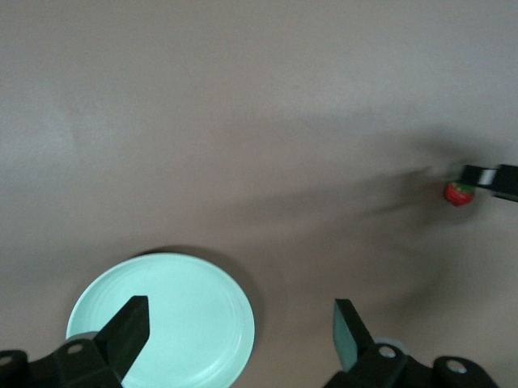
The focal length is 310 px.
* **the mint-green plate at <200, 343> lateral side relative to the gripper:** Left.
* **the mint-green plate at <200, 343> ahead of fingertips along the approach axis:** 199 mm.
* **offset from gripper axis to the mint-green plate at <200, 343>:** Left 63 mm, then down 130 mm.
